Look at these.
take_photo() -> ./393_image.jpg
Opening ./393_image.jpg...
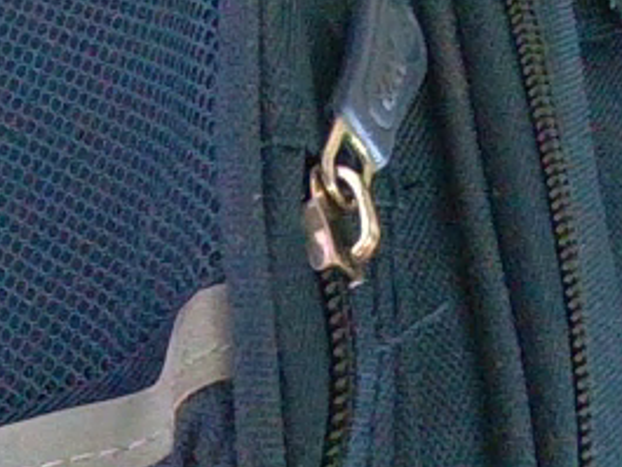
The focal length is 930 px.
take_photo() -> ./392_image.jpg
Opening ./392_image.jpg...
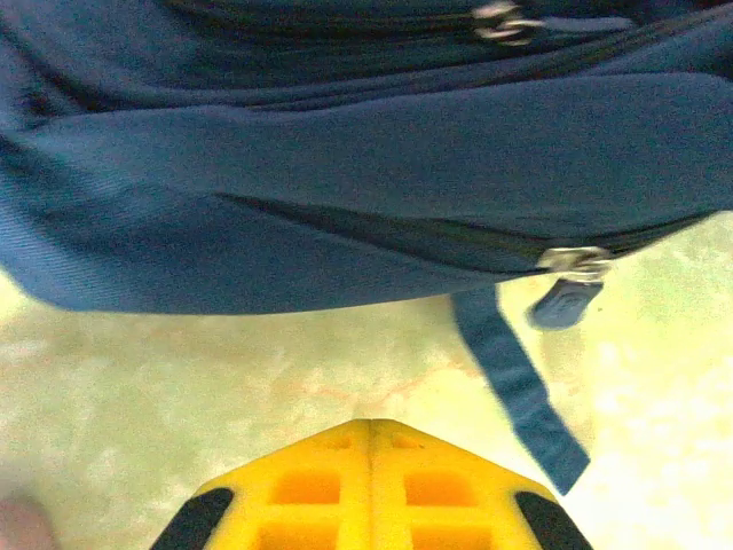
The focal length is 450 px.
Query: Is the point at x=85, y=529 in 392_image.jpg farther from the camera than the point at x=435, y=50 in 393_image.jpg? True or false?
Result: True
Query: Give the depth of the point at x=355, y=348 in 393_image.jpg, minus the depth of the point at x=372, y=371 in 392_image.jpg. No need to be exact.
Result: -12 cm
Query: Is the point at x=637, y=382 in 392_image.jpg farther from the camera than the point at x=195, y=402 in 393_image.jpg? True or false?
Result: True
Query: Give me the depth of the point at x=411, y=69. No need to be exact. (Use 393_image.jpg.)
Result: 12 cm
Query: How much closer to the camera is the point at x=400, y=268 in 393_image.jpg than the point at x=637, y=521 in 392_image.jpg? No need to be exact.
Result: 11 cm
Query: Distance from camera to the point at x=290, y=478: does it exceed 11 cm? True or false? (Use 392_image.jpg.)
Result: False
